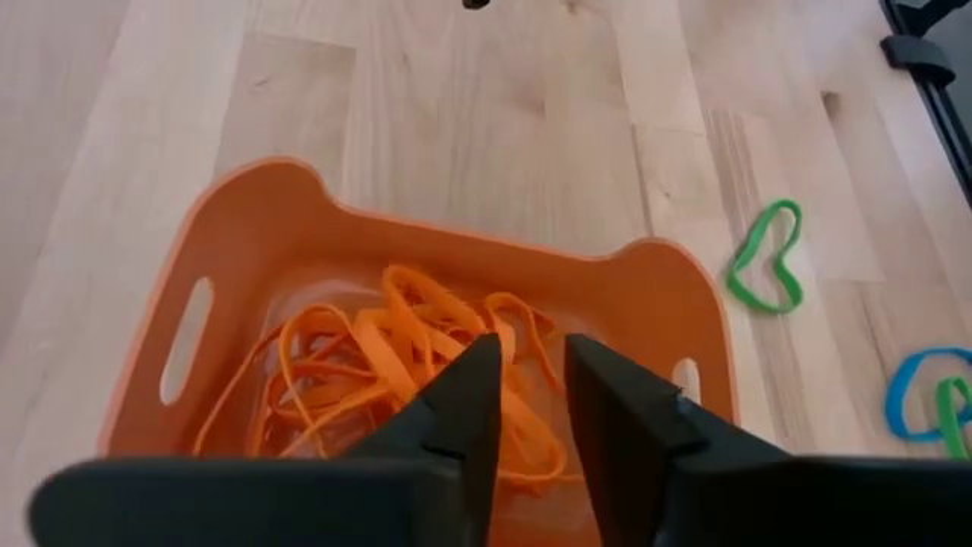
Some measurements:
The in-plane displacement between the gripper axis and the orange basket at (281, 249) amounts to 3.1 inches left and 0.4 inches up.
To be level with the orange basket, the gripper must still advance 2.3 inches.
